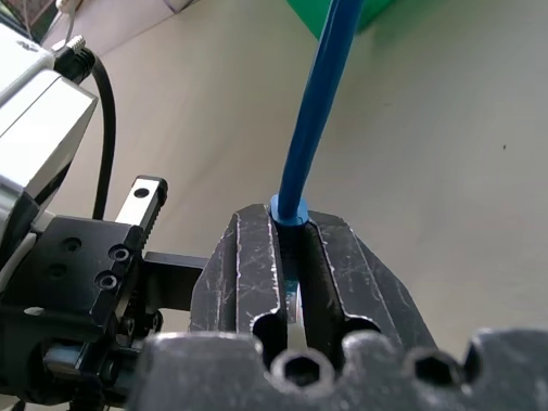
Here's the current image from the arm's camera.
Camera-wise, point (319, 1) or point (267, 105), which is closer? Answer: point (319, 1)
Give the depth of point (128, 207) relative to the camera. Report lengths in millimetres. No need to be exact. Answer: 162
distance from point (319, 1) to point (392, 388)? Report lengths in millimetres. No need to be exact. Answer: 167
